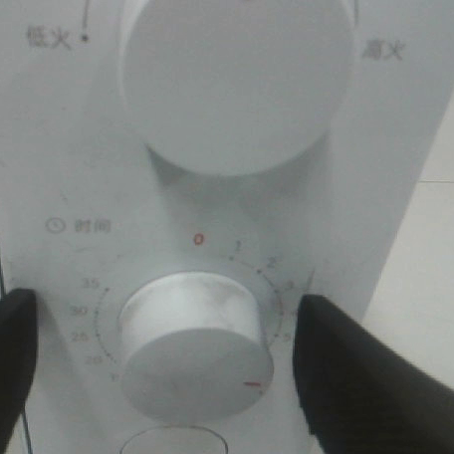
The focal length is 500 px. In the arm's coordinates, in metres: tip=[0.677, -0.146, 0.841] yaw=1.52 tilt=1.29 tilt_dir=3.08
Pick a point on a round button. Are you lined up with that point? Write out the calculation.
Round button: pixel (161, 439)
Where the gripper would land, going straight down: (172, 327)
Gap right in the picture ≈ 0.001 m
Gap up in the picture ≈ 0.003 m
Picture right, in the arm's axes = (cos(yaw), sin(yaw)) = (cos(1.52), sin(1.52)) = (0.051, 0.999)
Picture up, in the arm's axes = (-sin(yaw), cos(yaw)) = (-0.999, 0.051)
Move = gap right × picture right + gap up × picture up = 0.001 × (0.051, 0.999) + 0.003 × (-0.999, 0.051) = (-0.003, 0.001) m
Goal = tip + move = (0.677, -0.146) + (-0.003, 0.001) = (0.674, -0.145) m
Length of the move = √((-0.003)² + 0.001²) = 0.003 m
Lined up (within 0.02 m)? 0.003 < 0.02, so yes
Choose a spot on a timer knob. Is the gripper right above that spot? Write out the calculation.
Timer knob: pixel (196, 356)
Where the gripper would land, going straight down: (172, 327)
Gap right in the picture ≈ 0.005 m
Gap up in the picture ≈ -0.009 m
Picture right, in the arm's axes = (cos(yaw), sin(yaw)) = (cos(1.52), sin(1.52)) = (0.051, 0.999)
Picture up, in the arm's axes = (-sin(yaw), cos(yaw)) = (-0.999, 0.051)
Move = gap right × picture right + gap up × picture up = 0.005 × (0.051, 0.999) + (-0.009) × (-0.999, 0.051) = (0.009, 0.005) m
Goal = tip + move = (0.677, -0.146) + (0.009, 0.005) = (0.686, -0.141) m
Length of the move = √(0.009² + 0.005²) = 0.010 m
Lined up (within 0.02 m)? 0.010 < 0.02, so yes
